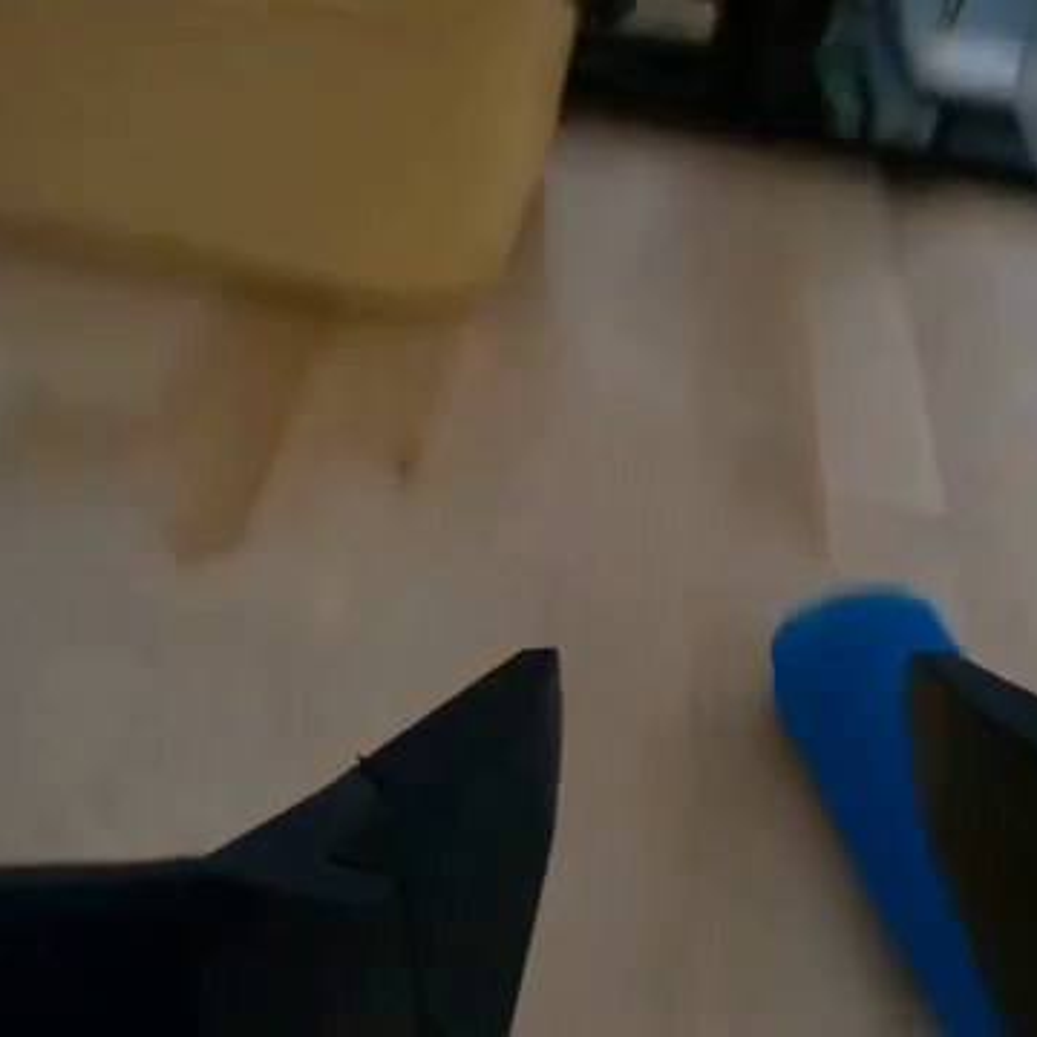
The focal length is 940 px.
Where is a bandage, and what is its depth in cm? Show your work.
Location: (885, 764)
Edges: (855, 591), (899, 954)
Span in pixels = √((899 - 855)² + (954 - 591)²) = 366 px
Physical span ≈ 9.0 cm
Distance = focal length · physical span / span in pixels = 940 · 9.0 / 366 = 23.1 cm
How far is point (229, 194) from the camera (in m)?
0.292
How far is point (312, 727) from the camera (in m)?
0.235
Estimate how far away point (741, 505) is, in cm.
30.7
